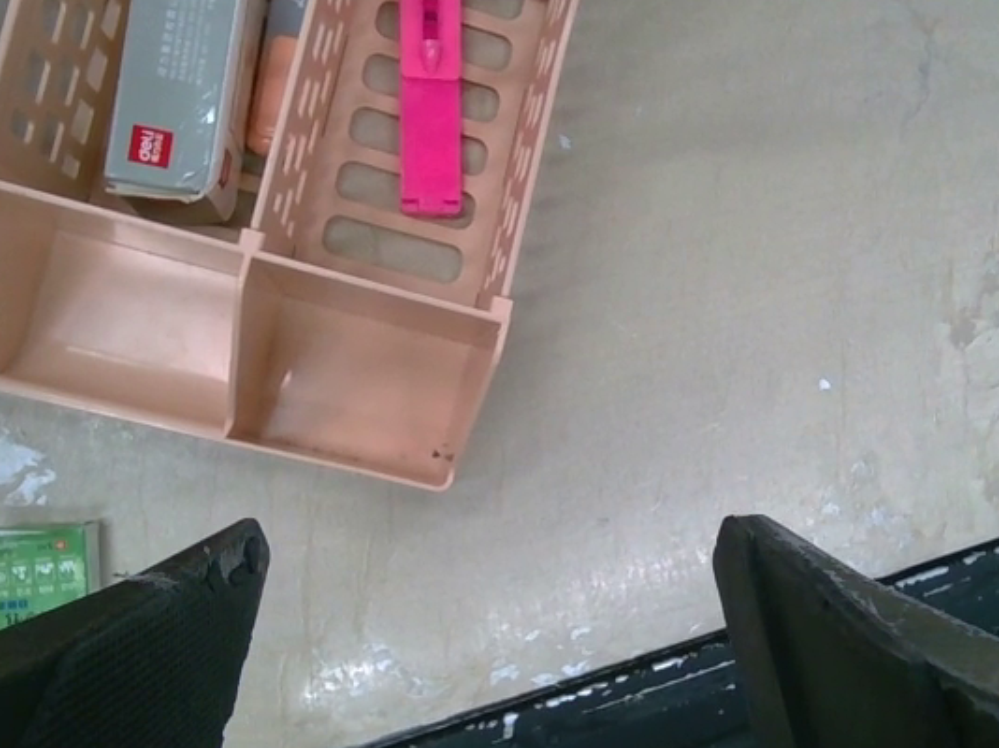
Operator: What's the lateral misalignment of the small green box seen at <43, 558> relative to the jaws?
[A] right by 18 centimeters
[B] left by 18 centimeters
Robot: B
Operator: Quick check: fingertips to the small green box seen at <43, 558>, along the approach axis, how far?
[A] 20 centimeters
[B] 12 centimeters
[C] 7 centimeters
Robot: C
